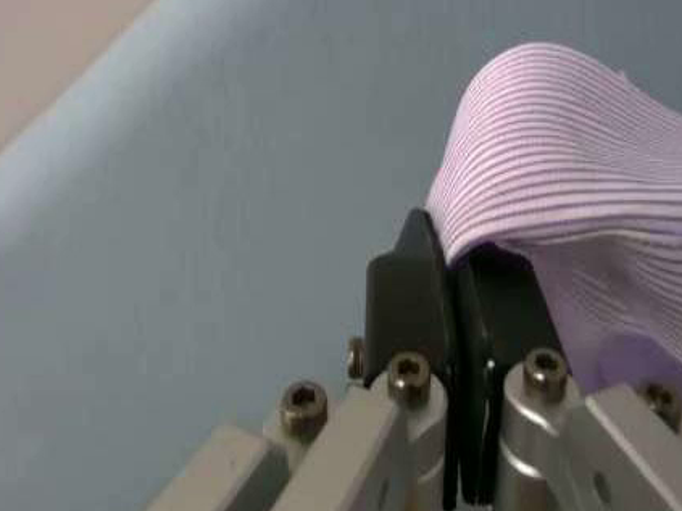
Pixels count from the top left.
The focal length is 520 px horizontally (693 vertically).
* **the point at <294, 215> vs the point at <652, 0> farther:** point at <294, 215>
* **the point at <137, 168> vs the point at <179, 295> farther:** point at <179, 295>
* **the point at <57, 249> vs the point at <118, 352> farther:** point at <118, 352>
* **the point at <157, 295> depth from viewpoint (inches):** 23.3
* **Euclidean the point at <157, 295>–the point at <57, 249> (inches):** 4.0
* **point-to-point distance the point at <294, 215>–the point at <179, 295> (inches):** 6.1
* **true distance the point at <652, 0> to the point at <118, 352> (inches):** 24.6
